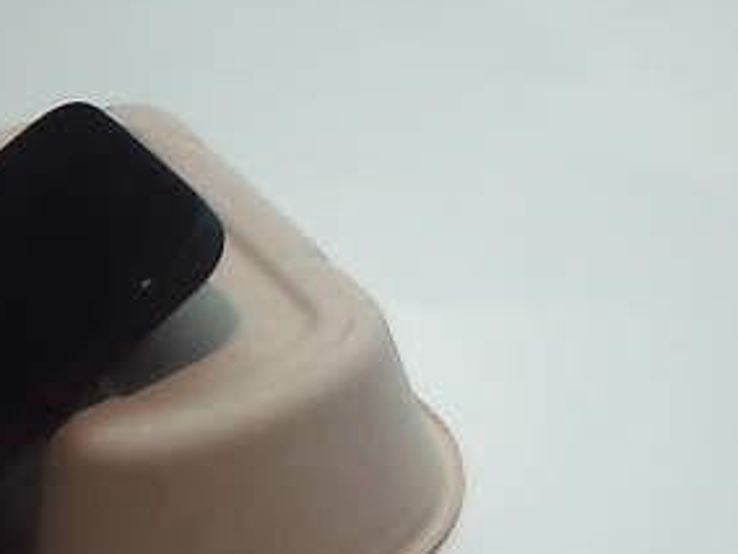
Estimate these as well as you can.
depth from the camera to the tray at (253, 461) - 9.7 inches
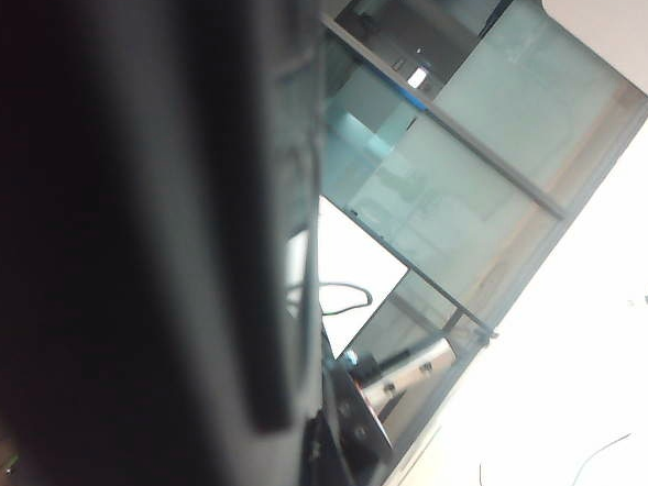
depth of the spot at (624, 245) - 30.4 inches
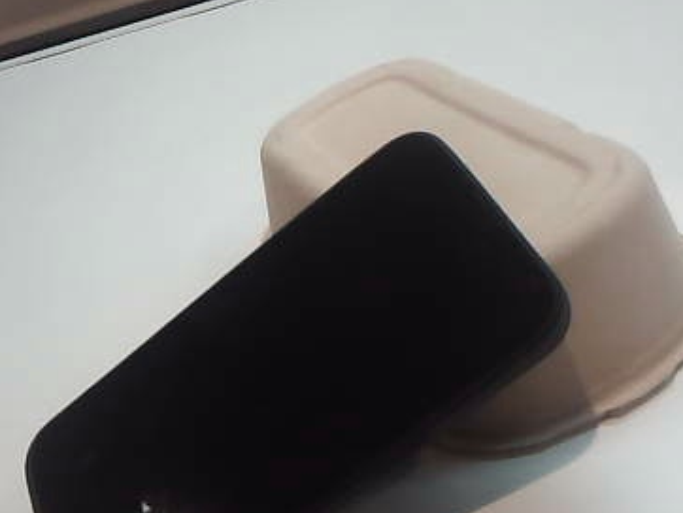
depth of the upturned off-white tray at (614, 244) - 9.5 inches
